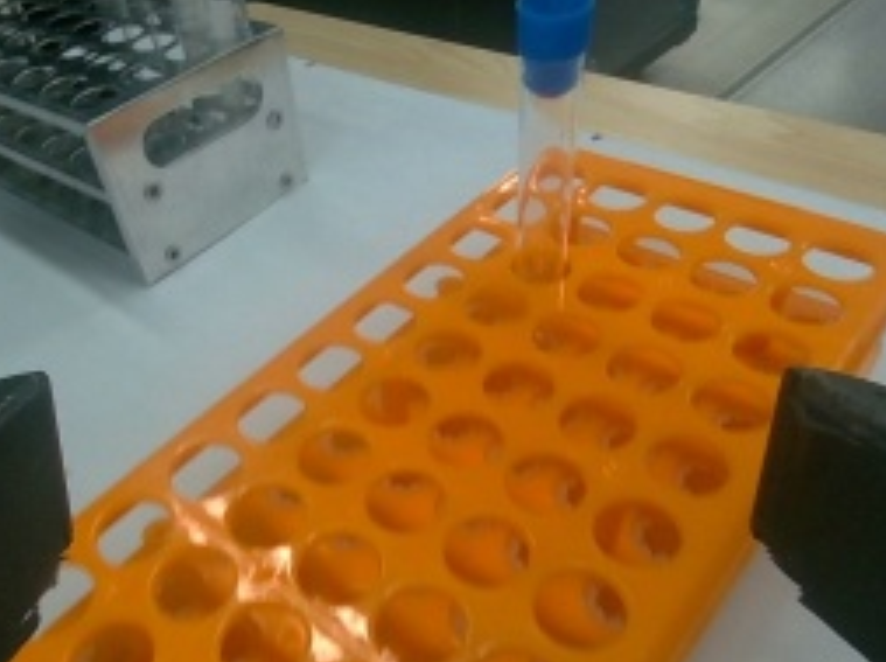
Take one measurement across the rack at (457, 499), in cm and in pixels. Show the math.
Real span ≈ 12.3 cm
Edge pixels: (248, 379), (686, 658)
Span in pixels = √((686 - 248)² + (658 - 379)²) = 519 px
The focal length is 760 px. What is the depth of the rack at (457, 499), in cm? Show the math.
Depth = focal length · real span / span in pixels = 760 · 12.3 / 519 = 18.0 cm
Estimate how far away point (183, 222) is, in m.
0.327
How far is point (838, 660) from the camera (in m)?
0.185
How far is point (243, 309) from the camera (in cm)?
31.1
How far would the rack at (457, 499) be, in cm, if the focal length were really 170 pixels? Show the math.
Depth = focal length · real span / span in pixels = 170 · 12.3 / 519 = 4.0 cm
